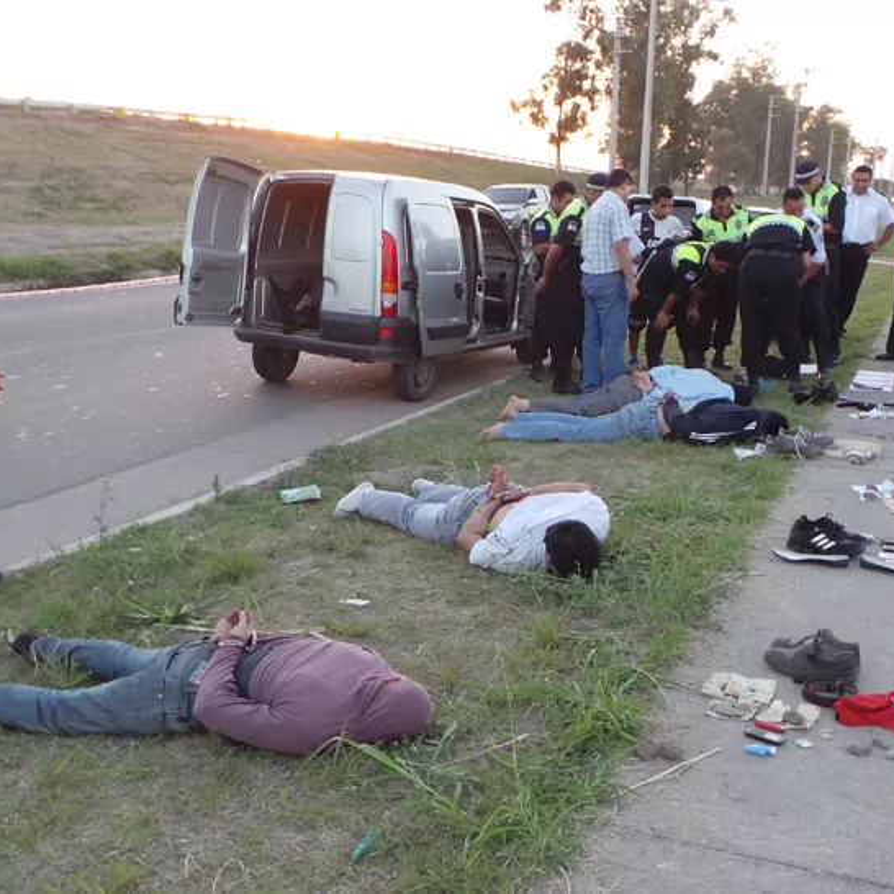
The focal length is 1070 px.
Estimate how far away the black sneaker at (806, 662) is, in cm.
397.9
